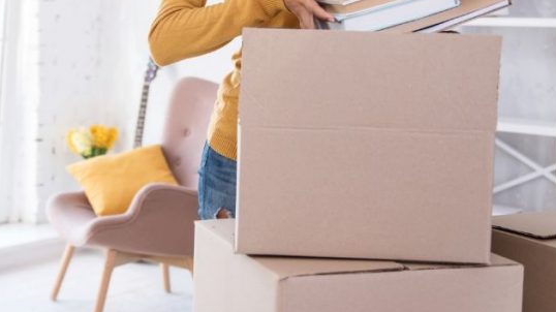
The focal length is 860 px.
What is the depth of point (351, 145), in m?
1.062
